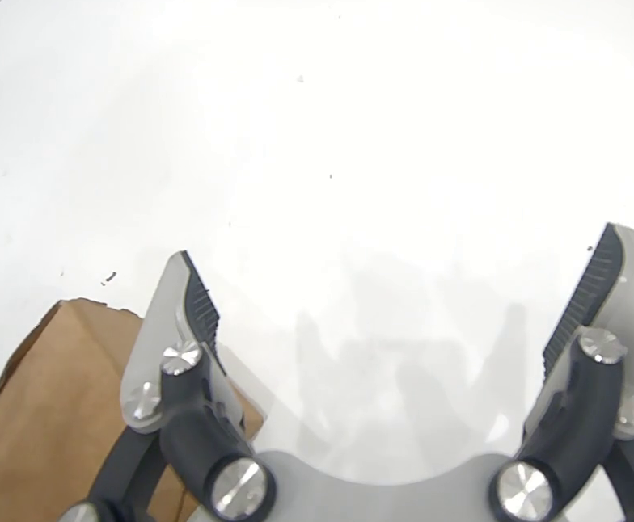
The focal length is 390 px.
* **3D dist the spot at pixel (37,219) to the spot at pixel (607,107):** 44.2 cm.
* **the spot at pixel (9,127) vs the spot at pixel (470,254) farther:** The spot at pixel (9,127).
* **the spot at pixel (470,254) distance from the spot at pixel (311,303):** 10.0 cm.
